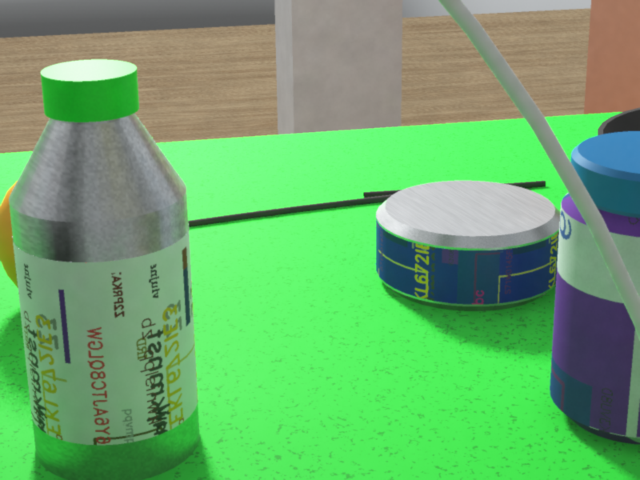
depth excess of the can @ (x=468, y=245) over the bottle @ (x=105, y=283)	0.14 meters
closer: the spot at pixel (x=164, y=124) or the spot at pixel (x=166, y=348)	The spot at pixel (x=166, y=348)
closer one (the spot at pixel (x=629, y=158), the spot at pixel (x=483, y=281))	The spot at pixel (x=629, y=158)
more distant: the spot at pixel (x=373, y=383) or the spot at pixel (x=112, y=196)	The spot at pixel (x=373, y=383)
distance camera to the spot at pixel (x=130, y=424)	0.40 meters
